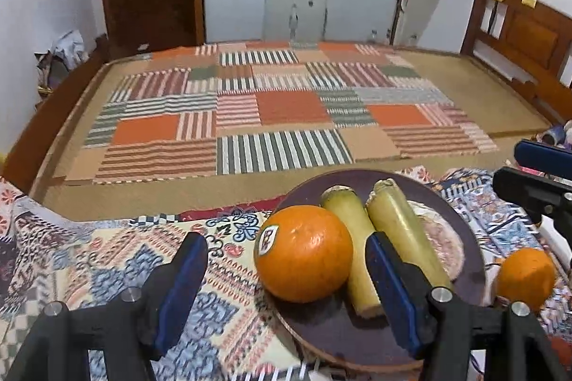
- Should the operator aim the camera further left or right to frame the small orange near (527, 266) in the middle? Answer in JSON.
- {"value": "right"}
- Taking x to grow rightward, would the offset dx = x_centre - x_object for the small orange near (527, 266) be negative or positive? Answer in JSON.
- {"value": "negative"}
